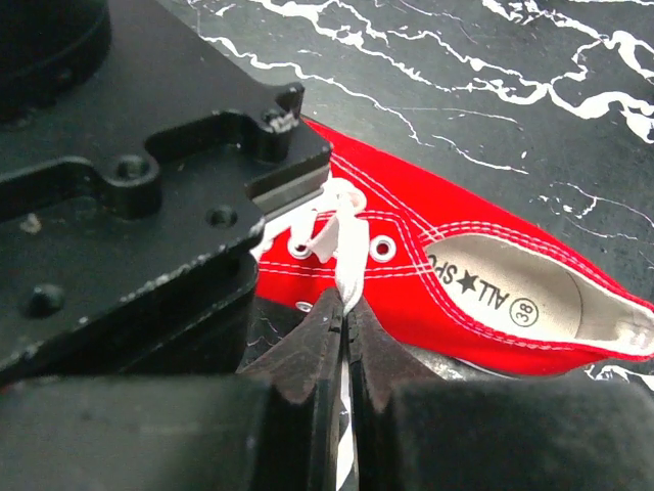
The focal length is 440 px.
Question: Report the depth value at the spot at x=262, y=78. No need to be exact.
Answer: 24 centimetres.

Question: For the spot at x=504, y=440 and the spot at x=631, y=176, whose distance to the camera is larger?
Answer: The spot at x=631, y=176.

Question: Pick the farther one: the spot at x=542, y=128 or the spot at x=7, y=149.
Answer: The spot at x=542, y=128.

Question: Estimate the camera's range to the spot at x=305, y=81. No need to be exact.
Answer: 24 centimetres.

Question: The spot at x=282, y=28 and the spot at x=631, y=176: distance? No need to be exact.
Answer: 21 centimetres.

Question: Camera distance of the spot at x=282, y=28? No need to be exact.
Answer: 24 centimetres.

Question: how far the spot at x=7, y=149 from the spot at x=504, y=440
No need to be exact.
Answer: 5 centimetres.

